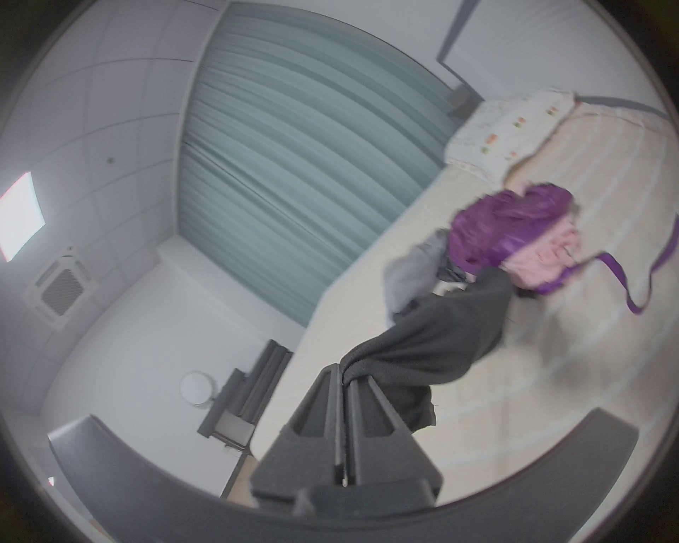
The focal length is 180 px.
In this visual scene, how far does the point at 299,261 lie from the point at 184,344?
2.160m

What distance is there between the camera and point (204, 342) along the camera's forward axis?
227.6 centimetres

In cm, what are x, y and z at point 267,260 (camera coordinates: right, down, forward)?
(-90.5, -15.2, 223.6)

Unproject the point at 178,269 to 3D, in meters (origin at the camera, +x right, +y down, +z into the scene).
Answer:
(-2.522, -0.044, 2.303)

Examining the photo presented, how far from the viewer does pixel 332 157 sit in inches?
52.41

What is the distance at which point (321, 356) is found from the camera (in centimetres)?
84.3

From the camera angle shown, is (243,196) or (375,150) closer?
(375,150)

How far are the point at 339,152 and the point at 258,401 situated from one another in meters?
2.907

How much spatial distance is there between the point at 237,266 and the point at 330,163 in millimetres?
2000

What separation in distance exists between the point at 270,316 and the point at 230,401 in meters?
1.358

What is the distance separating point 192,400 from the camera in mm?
1748

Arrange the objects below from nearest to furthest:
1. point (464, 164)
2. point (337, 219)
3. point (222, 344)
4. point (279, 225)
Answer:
1. point (464, 164)
2. point (337, 219)
3. point (279, 225)
4. point (222, 344)

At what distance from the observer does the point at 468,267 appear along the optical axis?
12.99 inches

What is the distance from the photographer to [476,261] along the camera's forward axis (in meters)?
0.304

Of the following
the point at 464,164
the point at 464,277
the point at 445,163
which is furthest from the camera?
the point at 445,163

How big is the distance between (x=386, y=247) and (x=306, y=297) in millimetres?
1665

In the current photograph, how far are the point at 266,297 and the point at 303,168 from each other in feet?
6.683

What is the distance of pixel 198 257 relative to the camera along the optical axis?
2.544m

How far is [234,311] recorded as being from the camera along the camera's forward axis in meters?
2.490

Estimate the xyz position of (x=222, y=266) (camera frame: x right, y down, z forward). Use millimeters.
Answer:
(-1846, -90, 2626)

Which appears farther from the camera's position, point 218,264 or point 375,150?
point 218,264

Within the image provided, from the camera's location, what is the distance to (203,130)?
135.9 cm

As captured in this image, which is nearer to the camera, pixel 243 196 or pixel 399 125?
pixel 399 125
